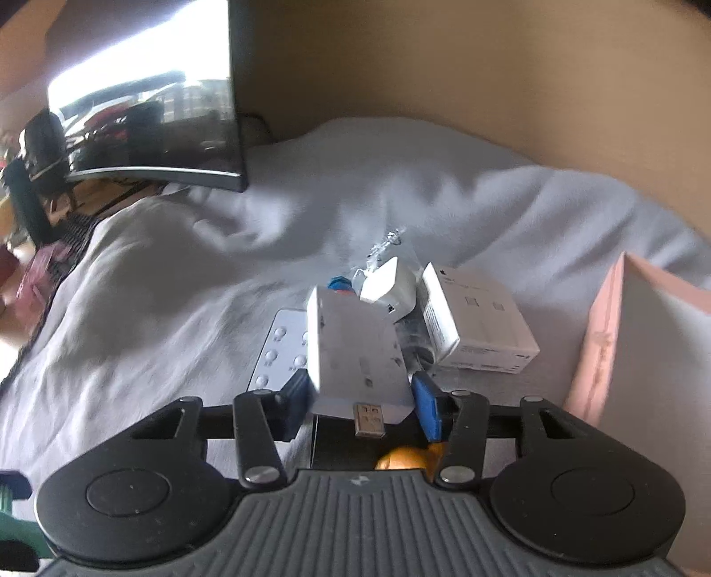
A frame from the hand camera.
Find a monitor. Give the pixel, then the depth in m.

column 147, row 111, 0.281 metres

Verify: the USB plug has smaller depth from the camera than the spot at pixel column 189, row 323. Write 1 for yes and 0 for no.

1

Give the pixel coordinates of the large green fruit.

I don't see a large green fruit.

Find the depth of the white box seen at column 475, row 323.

0.182 metres

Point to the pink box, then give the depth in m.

column 640, row 346, 0.181 metres

